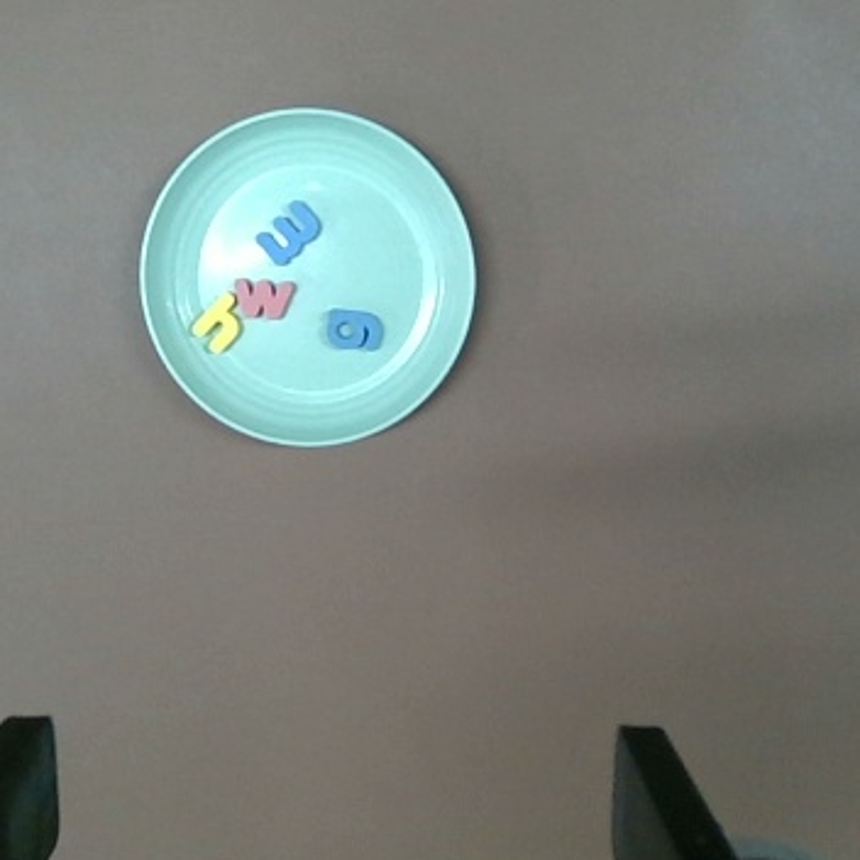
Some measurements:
[request] In a left-right mirrored copy of this photo, which side shows the yellow hooked letter, left or right?
[reply] Right
[request] A puck slides from the yellow hooked letter horizontally toward the right border of the image. Will it go over the image's central vertical line?
[reply] Yes
